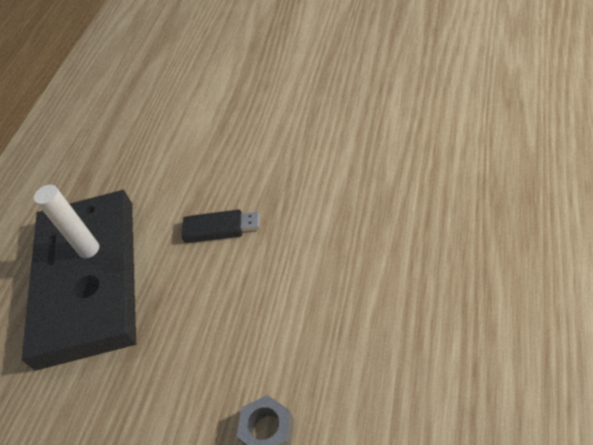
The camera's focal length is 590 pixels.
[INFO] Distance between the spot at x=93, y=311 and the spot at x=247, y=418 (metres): 0.119
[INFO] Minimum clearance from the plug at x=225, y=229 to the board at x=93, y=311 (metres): 0.035
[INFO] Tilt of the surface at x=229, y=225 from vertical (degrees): 89
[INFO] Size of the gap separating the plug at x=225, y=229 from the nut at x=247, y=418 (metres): 0.115
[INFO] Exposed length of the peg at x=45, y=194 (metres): 0.057
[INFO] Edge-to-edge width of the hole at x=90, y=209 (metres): 0.007
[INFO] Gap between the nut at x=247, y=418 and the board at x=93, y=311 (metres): 0.084
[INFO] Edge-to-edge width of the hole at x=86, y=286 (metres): 0.017
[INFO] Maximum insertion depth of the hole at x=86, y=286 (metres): 0.013
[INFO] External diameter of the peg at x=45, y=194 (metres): 0.014
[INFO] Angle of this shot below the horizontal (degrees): 52
